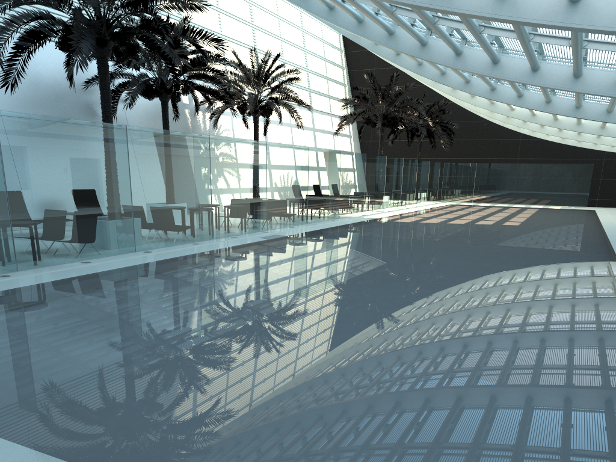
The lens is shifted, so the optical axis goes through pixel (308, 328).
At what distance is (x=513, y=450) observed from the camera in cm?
356

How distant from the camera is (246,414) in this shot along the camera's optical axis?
13.2 feet

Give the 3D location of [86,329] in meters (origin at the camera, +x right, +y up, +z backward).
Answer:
(-2.56, -0.02, -6.08)

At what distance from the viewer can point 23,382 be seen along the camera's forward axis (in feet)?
15.0

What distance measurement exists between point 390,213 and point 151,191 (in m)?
15.5

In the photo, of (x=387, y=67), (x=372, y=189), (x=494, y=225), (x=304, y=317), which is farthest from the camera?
(x=387, y=67)

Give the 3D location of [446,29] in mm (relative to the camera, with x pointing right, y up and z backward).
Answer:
(3150, 6789, -11915)

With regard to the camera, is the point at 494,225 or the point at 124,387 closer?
the point at 124,387

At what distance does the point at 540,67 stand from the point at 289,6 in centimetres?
2399

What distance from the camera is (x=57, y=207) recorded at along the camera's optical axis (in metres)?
9.73

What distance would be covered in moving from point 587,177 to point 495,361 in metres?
33.1

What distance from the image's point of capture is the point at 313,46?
112 ft

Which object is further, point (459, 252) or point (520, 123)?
point (520, 123)

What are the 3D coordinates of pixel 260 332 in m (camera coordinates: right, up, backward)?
(-0.55, -0.05, -6.09)

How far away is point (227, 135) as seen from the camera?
82.0ft

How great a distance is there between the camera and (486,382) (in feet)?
15.6

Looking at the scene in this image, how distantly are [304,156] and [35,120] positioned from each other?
10286mm

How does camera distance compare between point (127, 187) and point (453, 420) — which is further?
point (127, 187)

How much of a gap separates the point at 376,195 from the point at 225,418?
22.6 meters

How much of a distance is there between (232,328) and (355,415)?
2625mm

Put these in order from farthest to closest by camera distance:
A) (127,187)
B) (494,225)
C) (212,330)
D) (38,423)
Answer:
(494,225), (127,187), (212,330), (38,423)

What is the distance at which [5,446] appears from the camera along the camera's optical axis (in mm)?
3498

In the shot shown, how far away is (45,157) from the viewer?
9.38 meters
